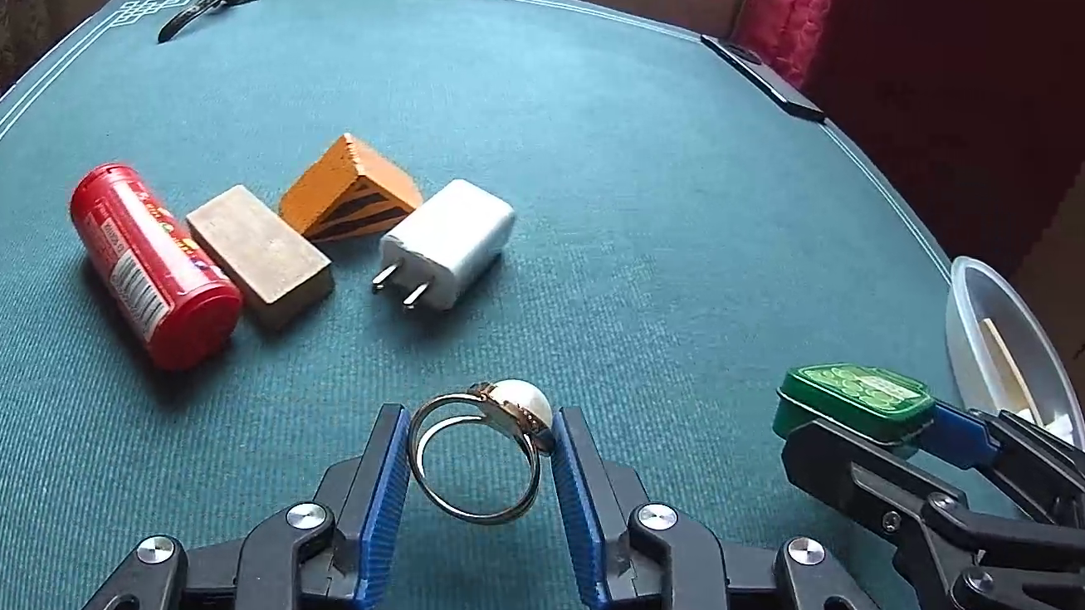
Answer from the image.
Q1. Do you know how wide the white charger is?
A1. ~1.2 inches

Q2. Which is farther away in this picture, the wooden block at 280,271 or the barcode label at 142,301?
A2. the wooden block

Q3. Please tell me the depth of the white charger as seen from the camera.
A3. ~6.7 inches

